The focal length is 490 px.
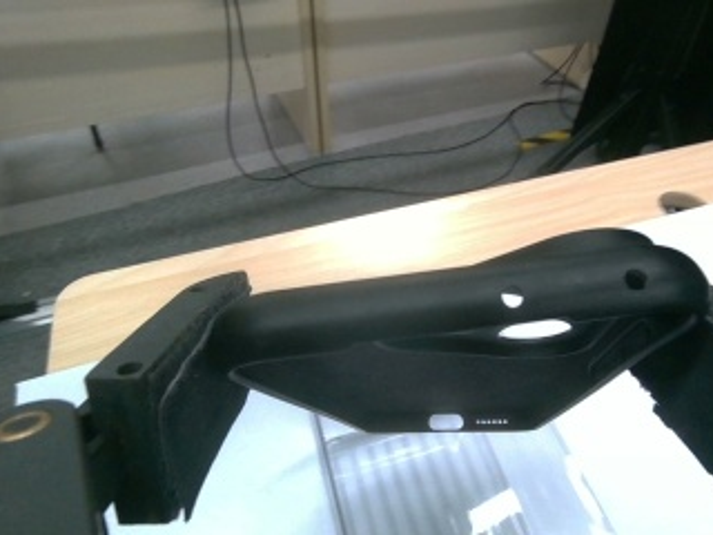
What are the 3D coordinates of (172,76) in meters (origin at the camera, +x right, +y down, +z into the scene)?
(-0.473, -0.494, 1.290)

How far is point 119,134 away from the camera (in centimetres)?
174.6

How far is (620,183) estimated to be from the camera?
46.9cm

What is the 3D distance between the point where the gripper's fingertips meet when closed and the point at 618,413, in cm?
23.7

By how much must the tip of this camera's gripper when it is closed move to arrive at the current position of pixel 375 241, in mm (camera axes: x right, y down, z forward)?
(-2, -29, 303)

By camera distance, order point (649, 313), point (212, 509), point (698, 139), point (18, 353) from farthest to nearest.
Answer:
1. point (698, 139)
2. point (18, 353)
3. point (212, 509)
4. point (649, 313)

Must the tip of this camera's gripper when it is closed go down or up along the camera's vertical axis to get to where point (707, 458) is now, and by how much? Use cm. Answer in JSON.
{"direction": "down", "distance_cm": 2.4}

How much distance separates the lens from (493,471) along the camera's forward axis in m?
0.263

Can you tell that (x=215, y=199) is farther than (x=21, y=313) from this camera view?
Yes

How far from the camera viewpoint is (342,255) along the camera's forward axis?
40.5 cm

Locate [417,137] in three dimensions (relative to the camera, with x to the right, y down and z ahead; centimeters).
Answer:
(22.5, -47.3, 173.8)

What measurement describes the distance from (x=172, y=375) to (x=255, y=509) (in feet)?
0.713

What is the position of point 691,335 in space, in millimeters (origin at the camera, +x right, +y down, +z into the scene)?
(56, 11, 75)

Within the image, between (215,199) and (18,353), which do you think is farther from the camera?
(215,199)

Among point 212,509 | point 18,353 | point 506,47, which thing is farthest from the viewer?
point 506,47

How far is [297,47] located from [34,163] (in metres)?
0.963

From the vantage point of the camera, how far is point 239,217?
1.465 metres

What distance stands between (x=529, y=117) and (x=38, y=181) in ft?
5.618

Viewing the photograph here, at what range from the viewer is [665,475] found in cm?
25.7

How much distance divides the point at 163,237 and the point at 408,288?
1.448m

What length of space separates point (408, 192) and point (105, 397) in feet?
4.938

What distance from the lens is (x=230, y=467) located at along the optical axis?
10.71 inches

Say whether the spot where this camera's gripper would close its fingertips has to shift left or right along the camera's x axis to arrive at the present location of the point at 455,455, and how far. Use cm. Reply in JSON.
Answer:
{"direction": "right", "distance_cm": 3.7}

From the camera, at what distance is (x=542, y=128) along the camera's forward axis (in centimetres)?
179.3

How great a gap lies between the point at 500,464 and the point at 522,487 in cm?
1.6

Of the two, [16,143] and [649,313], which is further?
[16,143]

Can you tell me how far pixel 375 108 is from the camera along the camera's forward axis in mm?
1866
